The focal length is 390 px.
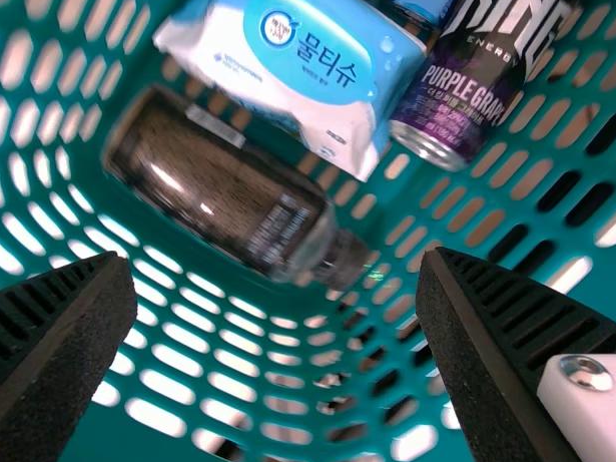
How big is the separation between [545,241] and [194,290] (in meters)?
0.205

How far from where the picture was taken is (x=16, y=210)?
0.636ft

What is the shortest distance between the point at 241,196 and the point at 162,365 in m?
0.097

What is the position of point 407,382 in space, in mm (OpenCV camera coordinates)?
(50, 77, 200)

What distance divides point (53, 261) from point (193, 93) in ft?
0.435

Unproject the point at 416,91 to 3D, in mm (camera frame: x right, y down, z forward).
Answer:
(62, -80, 224)

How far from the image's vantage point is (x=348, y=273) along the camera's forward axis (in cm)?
25.1

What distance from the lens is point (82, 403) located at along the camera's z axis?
0.294 ft

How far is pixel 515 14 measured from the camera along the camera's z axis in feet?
0.664

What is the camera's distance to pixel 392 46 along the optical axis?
221 millimetres

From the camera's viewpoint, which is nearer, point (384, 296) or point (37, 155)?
point (37, 155)

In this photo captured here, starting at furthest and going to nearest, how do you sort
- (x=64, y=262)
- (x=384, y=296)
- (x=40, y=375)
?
1. (x=384, y=296)
2. (x=64, y=262)
3. (x=40, y=375)

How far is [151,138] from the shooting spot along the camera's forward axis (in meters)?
0.202

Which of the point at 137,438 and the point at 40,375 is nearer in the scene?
the point at 40,375

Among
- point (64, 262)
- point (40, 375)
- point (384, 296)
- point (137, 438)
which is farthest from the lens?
point (384, 296)

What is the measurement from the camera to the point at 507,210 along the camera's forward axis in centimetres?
20.5

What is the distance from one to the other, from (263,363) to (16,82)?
192 millimetres

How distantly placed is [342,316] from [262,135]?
0.136m

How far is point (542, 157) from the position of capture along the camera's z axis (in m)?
0.204

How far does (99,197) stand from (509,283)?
246 millimetres

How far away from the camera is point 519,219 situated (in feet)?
0.642

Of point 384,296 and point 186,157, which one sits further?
point 384,296

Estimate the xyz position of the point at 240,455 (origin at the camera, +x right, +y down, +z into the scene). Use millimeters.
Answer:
(-32, 107, 186)
